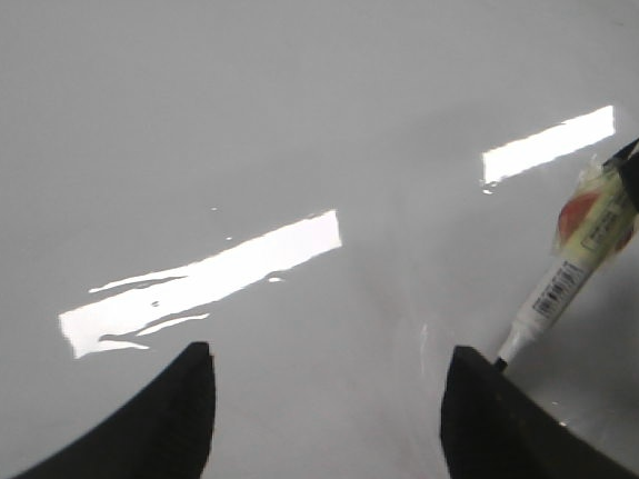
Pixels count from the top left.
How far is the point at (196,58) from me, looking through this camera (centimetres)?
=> ~31.7 centimetres
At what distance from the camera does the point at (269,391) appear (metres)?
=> ~0.229 metres
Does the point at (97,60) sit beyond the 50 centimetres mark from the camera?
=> no
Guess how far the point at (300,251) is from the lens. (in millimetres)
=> ~267 millimetres
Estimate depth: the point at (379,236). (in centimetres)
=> ~28.5 centimetres
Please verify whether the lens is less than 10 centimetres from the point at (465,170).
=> no
